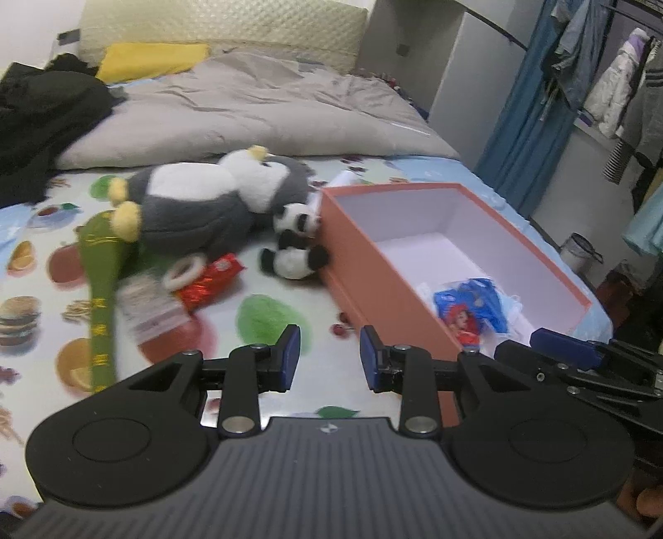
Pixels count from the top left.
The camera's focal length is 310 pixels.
Could you estimate how far point (260, 40) is from the camera? Answer: Approximately 1509 mm
In this picture, how far from the camera is point (341, 249)? Answer: Approximately 396 mm
Distance, point (260, 40) to point (65, 263)? Answer: Approximately 1770 mm
How much distance separates the camera from point (197, 193)? Answer: Approximately 383 mm
Estimate the camera's range to point (239, 274). Answer: Approximately 430 mm
Which has more distance from the camera: point (282, 236) or point (316, 351)? Answer: Point (282, 236)
How far back from the lens is point (65, 263)? Answer: Approximately 347 mm
Estimate the true distance between point (341, 249) and point (316, 351). Answer: Approximately 131 mm
